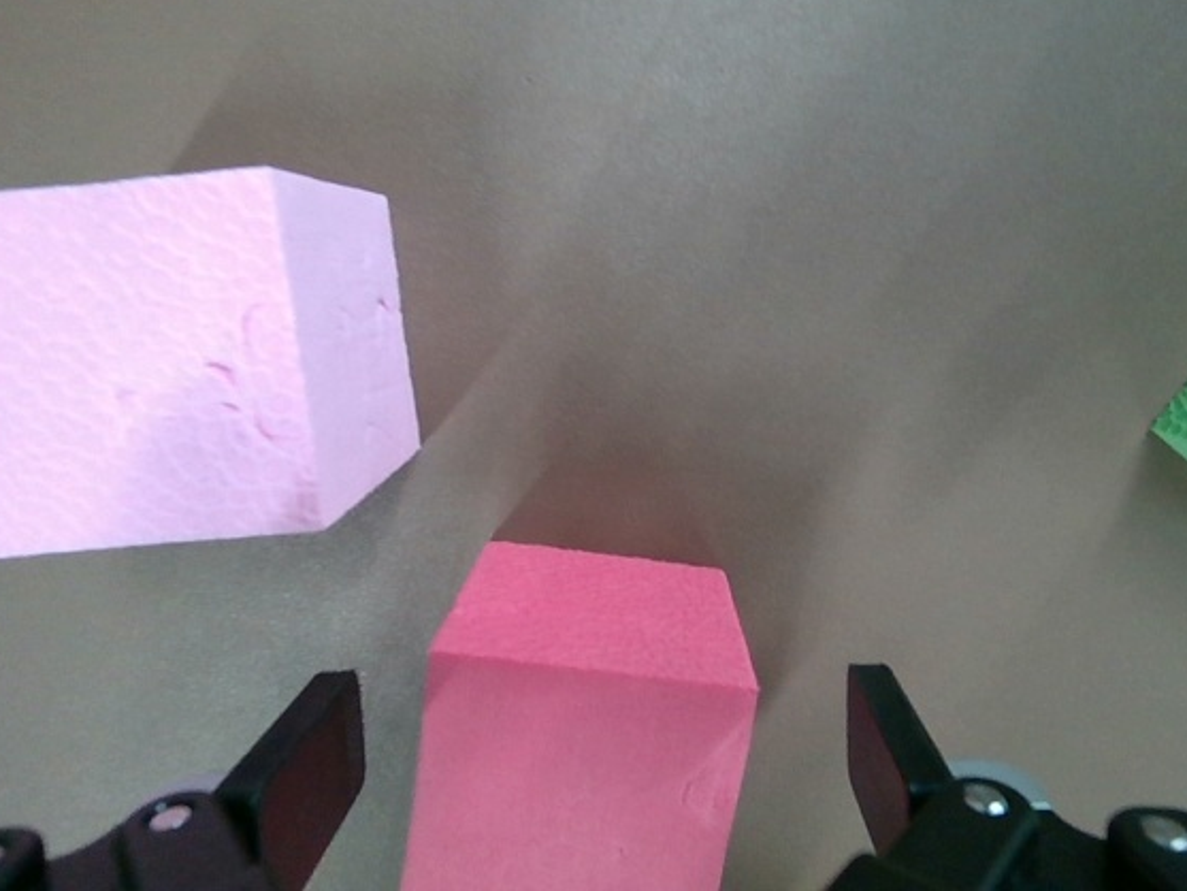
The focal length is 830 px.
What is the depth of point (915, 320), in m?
0.197
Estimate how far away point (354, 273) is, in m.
0.163
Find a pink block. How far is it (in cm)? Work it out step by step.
Location: (192, 369)
Endpoints: (169, 177), (200, 538)
Size in pixels = √((200 − 169)² + (538 − 177)²) = 362 px
True size ≈ 5.9 cm
Depth = focal length × true size / size in pixels = 830 × 5.9 / 362 = 13.5 cm
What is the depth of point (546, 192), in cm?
19.1
